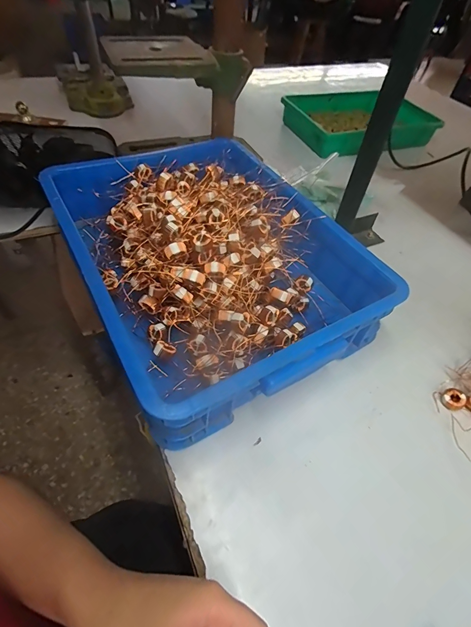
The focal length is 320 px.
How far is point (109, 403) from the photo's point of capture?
1079mm

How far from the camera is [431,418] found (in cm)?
38.9

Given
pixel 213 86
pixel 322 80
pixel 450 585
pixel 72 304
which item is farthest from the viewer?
pixel 322 80

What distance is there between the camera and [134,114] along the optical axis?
875 mm

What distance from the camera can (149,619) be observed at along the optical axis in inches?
7.49

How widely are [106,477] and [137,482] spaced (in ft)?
0.30

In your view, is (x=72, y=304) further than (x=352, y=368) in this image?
Yes

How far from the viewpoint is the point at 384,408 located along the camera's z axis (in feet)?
1.28

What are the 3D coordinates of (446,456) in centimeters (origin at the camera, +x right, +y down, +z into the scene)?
(23.5, 15.9, 36.1)

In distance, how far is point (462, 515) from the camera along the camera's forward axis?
31.8cm

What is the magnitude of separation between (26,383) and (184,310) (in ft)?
3.25

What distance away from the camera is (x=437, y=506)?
12.69 inches

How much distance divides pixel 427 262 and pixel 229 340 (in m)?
0.42

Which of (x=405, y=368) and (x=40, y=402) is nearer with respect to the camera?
(x=405, y=368)

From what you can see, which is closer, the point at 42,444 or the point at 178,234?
the point at 178,234

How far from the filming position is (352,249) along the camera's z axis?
0.43 m

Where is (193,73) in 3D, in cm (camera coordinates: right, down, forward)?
(-6.6, -37.9, 51.2)

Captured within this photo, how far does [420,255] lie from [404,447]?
36.3 centimetres

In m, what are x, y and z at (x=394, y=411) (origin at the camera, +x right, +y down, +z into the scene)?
(0.191, 0.117, 0.390)

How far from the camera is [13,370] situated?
44.58 inches

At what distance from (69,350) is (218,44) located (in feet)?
3.41

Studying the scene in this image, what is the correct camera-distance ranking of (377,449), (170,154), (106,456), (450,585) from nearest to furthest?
1. (450,585)
2. (377,449)
3. (170,154)
4. (106,456)

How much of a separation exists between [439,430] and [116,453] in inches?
35.12
